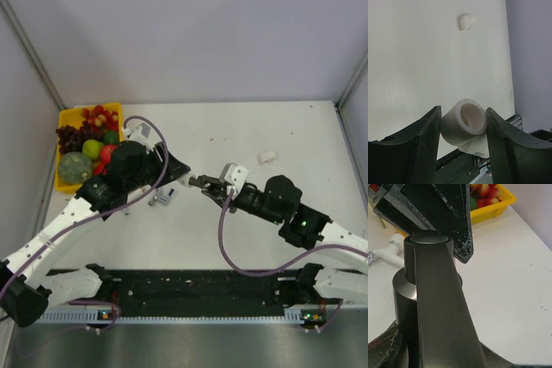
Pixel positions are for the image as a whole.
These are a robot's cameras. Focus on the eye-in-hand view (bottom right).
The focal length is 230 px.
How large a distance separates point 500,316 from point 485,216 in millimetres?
301

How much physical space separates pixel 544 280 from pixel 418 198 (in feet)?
1.748

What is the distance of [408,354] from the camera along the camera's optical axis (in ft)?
0.329

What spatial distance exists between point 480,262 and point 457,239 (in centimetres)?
41.5

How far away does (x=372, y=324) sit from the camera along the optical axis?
405 millimetres

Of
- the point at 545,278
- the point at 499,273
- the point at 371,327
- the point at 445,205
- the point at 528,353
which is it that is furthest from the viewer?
the point at 545,278

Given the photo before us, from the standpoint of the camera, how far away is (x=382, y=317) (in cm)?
42.0

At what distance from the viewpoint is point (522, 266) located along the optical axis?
24.79 inches

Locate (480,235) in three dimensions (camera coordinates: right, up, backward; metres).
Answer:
(0.055, 0.108, -0.653)

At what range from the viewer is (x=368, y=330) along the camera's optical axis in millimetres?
397

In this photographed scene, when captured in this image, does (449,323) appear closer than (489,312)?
Yes

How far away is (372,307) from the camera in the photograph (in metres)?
0.425

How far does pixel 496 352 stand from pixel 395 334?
1.266ft

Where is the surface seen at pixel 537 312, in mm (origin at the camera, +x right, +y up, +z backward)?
(175, -85, -550)

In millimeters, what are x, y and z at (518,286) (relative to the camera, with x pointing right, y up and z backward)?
(139, -25, -582)

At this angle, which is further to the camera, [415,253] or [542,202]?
[542,202]

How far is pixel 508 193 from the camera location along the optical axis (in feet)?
2.321

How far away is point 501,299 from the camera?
53.8 centimetres

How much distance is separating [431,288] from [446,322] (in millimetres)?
13

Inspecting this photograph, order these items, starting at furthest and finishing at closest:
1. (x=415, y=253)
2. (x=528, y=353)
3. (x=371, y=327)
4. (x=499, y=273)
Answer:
(x=499, y=273)
(x=528, y=353)
(x=371, y=327)
(x=415, y=253)

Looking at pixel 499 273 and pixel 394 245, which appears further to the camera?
pixel 499 273

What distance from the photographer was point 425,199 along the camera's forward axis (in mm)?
159

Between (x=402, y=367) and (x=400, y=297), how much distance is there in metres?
0.032
